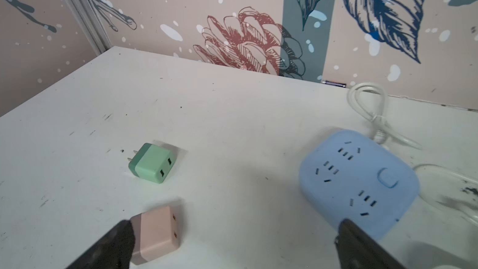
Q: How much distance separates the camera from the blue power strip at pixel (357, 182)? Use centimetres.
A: roughly 21.7 cm
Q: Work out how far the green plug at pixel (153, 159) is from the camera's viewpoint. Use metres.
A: roughly 0.277 m
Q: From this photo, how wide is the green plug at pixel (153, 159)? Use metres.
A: roughly 0.051 m
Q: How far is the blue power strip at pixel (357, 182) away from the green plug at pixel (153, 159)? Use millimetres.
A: roughly 246 mm
